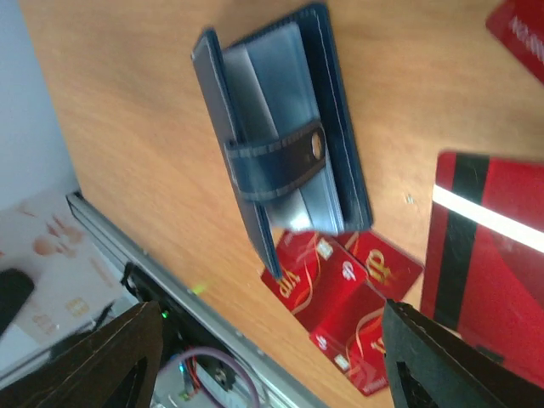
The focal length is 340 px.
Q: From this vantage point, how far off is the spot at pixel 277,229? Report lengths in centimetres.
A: Around 21.2 cm.
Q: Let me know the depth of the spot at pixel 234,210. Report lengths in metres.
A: Around 0.238 m.
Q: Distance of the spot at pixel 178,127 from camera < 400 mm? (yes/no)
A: Yes.
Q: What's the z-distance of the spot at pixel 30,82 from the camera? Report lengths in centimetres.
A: Around 45.9 cm.
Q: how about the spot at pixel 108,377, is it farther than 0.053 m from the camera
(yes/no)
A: Yes.
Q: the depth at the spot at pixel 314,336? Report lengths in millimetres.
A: Around 232 mm.
